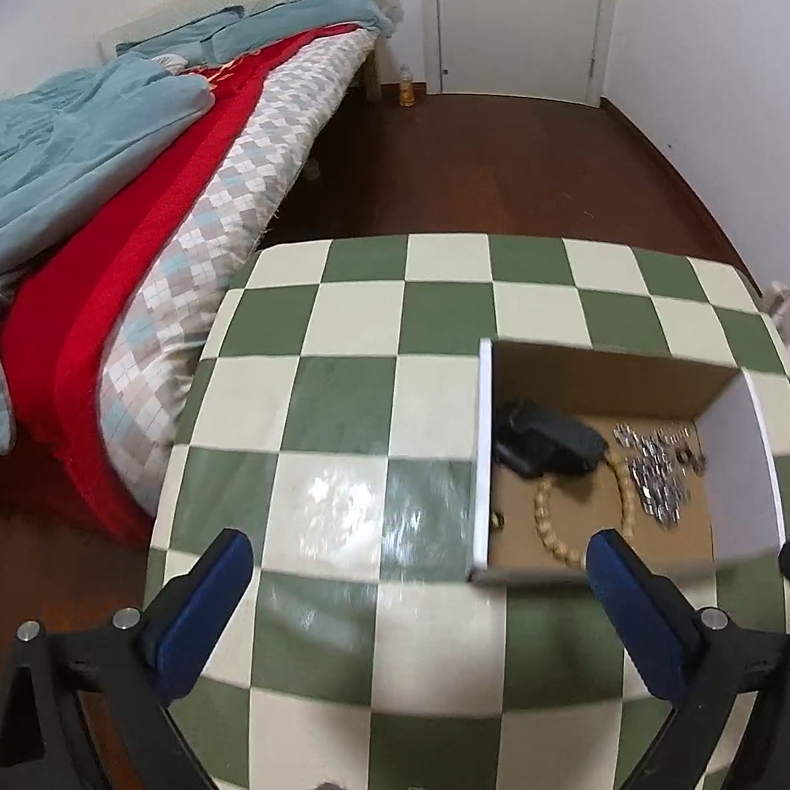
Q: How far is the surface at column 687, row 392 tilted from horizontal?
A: 87 deg.
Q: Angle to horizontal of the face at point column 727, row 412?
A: 90 deg.
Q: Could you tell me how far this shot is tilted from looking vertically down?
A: 31 deg.
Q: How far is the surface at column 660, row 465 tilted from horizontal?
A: 3 deg.
